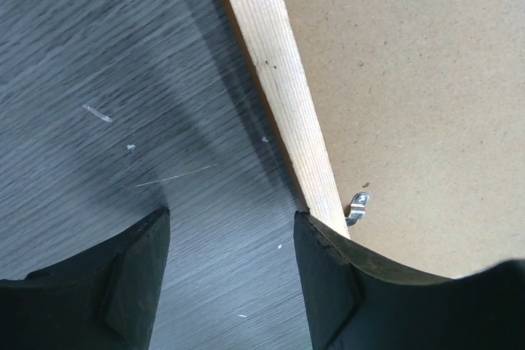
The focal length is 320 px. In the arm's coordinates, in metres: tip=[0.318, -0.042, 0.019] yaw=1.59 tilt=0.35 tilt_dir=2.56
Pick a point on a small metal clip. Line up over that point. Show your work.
Small metal clip: at (362, 197)
Spot straight below the gripper: (228, 205)
Gap right in the picture ≈ 0.073 m
Gap up in the picture ≈ -0.004 m
Picture right, in the arm's axes = (cos(yaw), sin(yaw)) = (cos(1.59), sin(1.59)) = (-0.019, 1.000)
Picture up, in the arm's axes = (-sin(yaw), cos(yaw)) = (-1.000, -0.019)
Move = gap right · picture right + gap up · picture up = 0.073 · (-0.019, 1.000) + (-0.004) · (-1.000, -0.019) = (0.003, 0.073) m
Goal = tip + move = (0.318, -0.042) + (0.003, 0.073) = (0.321, 0.031) m
Distance to move = √(0.003² + 0.073²) = 0.073 m
Lined up already (within 0.02 m)? 0.073 ≥ 0.02, so no
